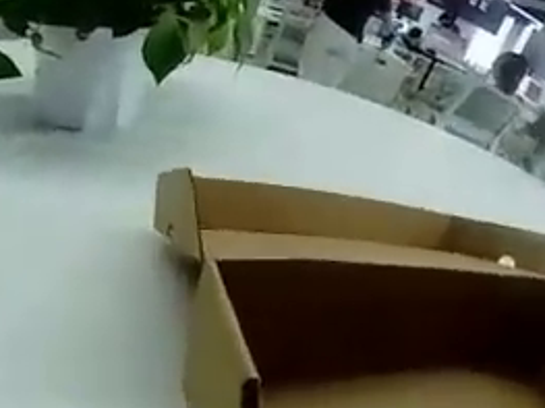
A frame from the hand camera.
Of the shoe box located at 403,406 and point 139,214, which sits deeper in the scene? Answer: Point 139,214 is further away.
